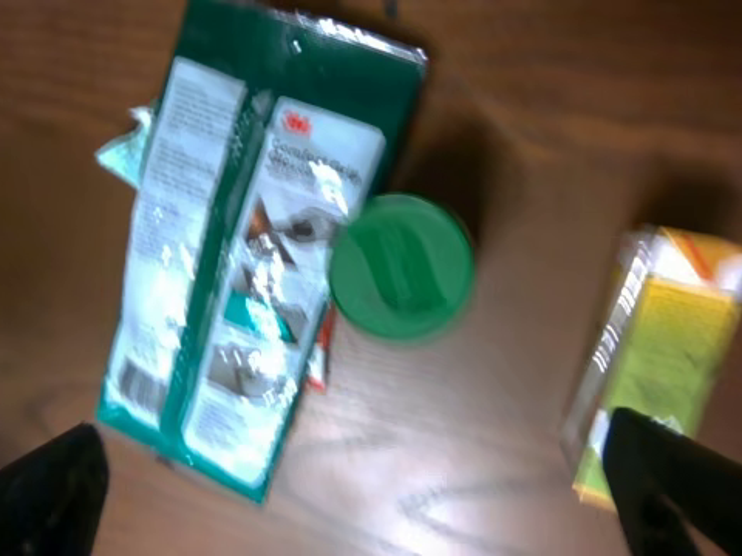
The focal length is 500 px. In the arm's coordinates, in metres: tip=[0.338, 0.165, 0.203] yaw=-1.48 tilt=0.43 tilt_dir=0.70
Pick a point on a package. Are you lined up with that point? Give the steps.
Package: pixel (690, 272)
Where the gripper would land: (420, 332)
Offset right in the image: about 0.114 m
Offset up in the image: about 0.027 m
Image right, in the arm's axes = (cos(yaw), sin(yaw)) = (cos(-1.48), sin(-1.48)) = (0.091, -0.996)
Image up, in the arm's axes = (-sin(yaw), cos(yaw)) = (0.996, 0.091)
Move = offset right * image right + offset up * image up = 0.114 * (0.091, -0.996) + 0.027 * (0.996, 0.091) = (0.037, -0.111) m
Goal = tip + move = (0.338, 0.165) + (0.037, -0.111) = (0.375, 0.054) m
Distance to move = sqrt(0.037^2 + (-0.111)^2) = 0.117 m
Lined up (within 0.02 m)? 0.117 >= 0.02, so no
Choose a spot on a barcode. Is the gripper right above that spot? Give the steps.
Barcode: pixel (139, 386)
Where the gripper would land: (420, 332)
Offset right in the image: about -0.192 m
Offset up in the image: about -0.060 m
Image right, in the arm's axes = (cos(yaw), sin(yaw)) = (cos(-1.48), sin(-1.48)) = (0.091, -0.996)
Image up, in the arm's axes = (-sin(yaw), cos(yaw)) = (0.996, 0.091)
Move = offset right * image right + offset up * image up = -0.192 * (0.091, -0.996) + (-0.060) * (0.996, 0.091) = (-0.077, 0.186) m
Goal = tip + move = (0.338, 0.165) + (-0.077, 0.186) = (0.261, 0.351) m
Distance to move = sqrt((-0.077)^2 + 0.186^2) = 0.201 m
Lined up (within 0.02 m)? 0.201 >= 0.02, so no
